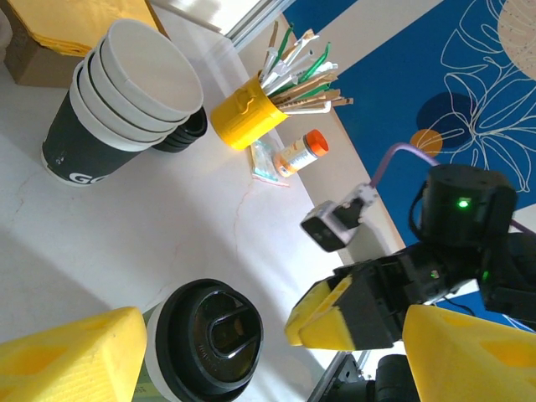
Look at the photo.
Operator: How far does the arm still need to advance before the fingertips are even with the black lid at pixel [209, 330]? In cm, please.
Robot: 9.6
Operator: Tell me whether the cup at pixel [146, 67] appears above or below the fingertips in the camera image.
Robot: above
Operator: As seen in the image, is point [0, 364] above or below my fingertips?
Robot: below
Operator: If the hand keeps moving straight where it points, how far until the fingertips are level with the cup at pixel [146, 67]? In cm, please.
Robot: 19.9
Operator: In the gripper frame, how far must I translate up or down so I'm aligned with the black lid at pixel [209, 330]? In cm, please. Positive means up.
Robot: -10.6
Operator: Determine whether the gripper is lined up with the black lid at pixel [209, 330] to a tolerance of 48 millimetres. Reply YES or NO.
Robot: NO
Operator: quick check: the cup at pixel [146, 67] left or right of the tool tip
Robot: left
